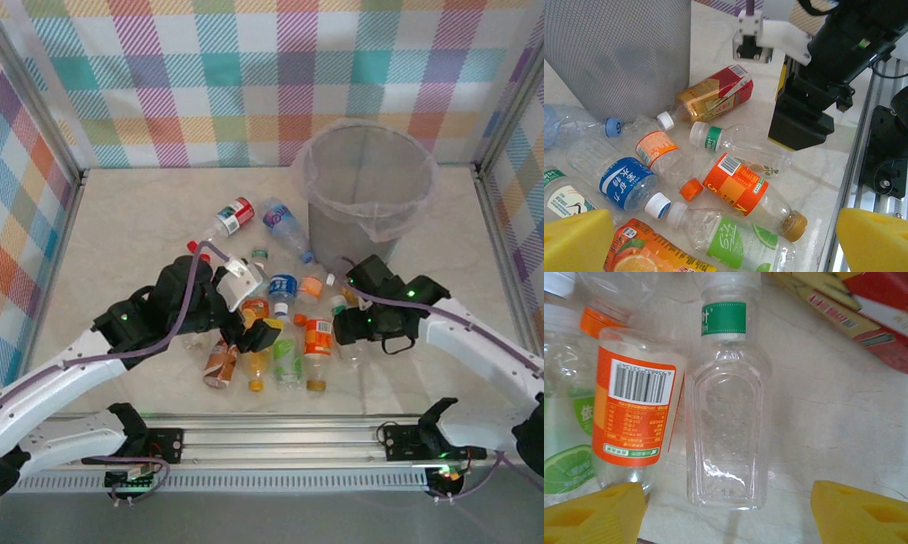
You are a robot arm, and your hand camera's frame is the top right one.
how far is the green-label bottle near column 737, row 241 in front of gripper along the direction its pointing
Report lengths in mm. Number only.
111

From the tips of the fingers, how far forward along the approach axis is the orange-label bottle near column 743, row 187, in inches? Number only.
6.6

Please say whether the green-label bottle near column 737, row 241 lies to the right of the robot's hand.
Yes

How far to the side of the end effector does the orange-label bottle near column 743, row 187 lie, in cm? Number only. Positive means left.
-2.7

